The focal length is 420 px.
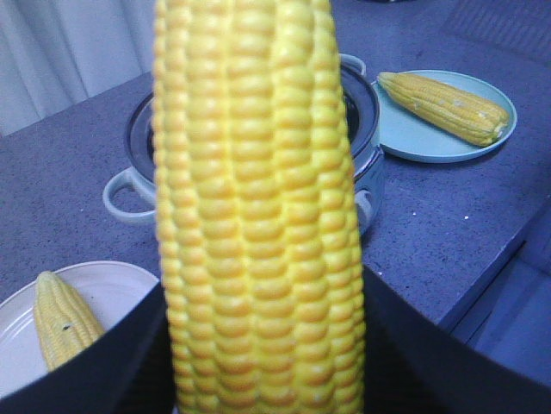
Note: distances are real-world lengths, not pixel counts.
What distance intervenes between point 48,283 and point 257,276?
1.235ft

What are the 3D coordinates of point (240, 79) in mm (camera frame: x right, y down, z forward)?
(-4, -23, 85)

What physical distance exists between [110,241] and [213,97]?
437 mm

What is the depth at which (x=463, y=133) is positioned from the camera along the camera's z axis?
1.704 ft

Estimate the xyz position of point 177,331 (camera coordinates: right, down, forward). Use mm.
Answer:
(-17, 28, 88)

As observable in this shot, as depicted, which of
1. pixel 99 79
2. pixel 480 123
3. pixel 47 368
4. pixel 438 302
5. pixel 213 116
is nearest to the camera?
pixel 213 116

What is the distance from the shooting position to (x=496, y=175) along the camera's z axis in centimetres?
48.9

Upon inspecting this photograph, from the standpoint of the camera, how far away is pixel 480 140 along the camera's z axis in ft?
1.66

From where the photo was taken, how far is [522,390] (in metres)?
0.06

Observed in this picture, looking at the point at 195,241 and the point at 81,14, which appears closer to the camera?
the point at 195,241

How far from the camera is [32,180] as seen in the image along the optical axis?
1.906 feet

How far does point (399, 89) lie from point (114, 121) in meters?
0.42

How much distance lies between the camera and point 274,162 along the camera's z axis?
87 mm

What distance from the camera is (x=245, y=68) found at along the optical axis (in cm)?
8.5

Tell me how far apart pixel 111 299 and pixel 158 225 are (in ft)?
1.17

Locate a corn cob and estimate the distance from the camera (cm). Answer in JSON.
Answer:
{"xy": [259, 198], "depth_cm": 8.7}

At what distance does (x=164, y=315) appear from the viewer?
0.300 ft

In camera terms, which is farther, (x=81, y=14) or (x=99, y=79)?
(x=99, y=79)
